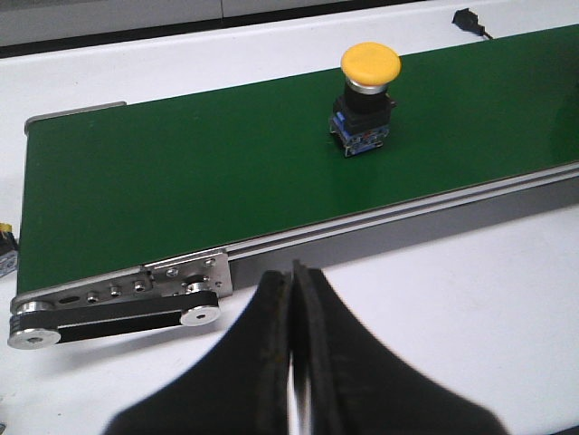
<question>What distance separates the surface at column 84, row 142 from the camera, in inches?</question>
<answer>13.5 inches.</answer>
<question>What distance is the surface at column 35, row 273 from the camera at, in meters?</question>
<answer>0.280 meters.</answer>
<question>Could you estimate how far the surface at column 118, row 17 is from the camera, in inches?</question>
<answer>20.3 inches.</answer>
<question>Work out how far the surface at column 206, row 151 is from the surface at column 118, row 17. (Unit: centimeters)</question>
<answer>28.0 centimeters.</answer>
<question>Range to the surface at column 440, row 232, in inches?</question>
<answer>15.1 inches.</answer>
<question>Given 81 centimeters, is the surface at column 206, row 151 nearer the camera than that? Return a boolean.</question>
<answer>True</answer>
